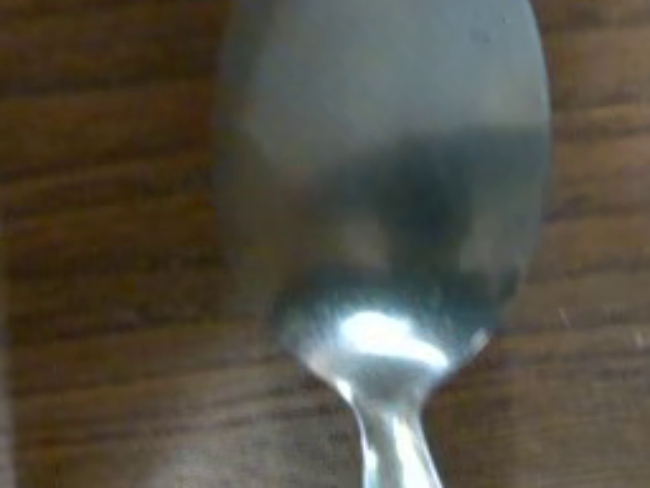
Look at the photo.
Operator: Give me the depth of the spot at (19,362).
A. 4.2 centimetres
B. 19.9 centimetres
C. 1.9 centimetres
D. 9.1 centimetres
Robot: D
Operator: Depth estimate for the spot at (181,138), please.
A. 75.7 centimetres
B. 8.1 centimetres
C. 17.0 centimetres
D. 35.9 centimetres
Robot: B
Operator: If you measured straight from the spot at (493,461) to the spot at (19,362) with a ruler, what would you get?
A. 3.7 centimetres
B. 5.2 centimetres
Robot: B
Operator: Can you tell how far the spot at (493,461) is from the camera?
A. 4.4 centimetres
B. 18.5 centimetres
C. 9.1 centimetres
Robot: C
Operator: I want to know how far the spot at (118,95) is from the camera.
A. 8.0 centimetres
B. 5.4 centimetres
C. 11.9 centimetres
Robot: A
